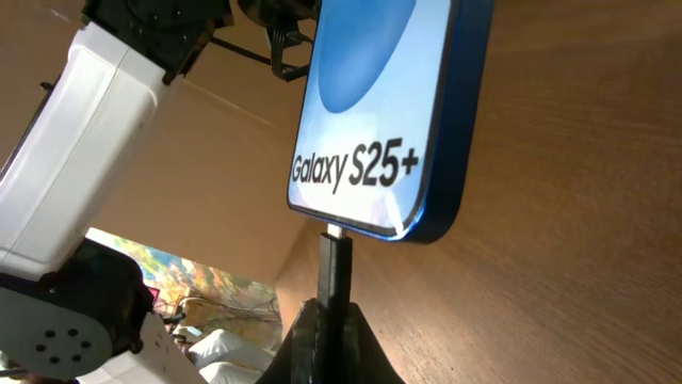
Range to the point at (272,283)? No need to be exact. Tell me briefly. -> It's 38 inches away.
Range to the point at (100,158)? No need to be exact. Tell me briefly. -> It's 9 inches away.
Range to the point at (204,298)? No need to be exact. Tell me briefly. -> It's 100 inches away.
Range to the point at (628,309)? No need to be exact. Tell me briefly. -> It's 10 inches away.
Range to the point at (415,339)? No need to be exact. Tell me briefly. -> It's 16 inches away.
Range to the point at (196,331)? No need to be exact. Tell me briefly. -> It's 83 inches away.
